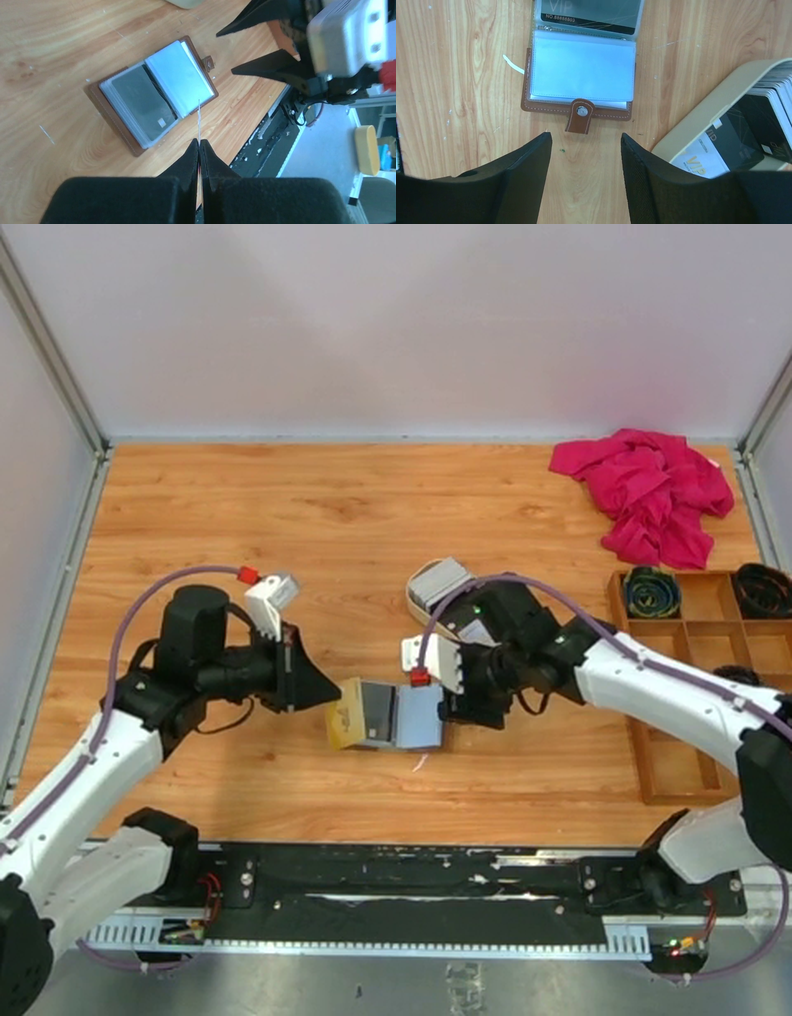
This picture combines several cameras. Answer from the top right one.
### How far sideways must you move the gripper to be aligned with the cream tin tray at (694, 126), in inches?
right by 4.2in

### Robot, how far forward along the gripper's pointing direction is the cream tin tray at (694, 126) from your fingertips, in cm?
3.4cm

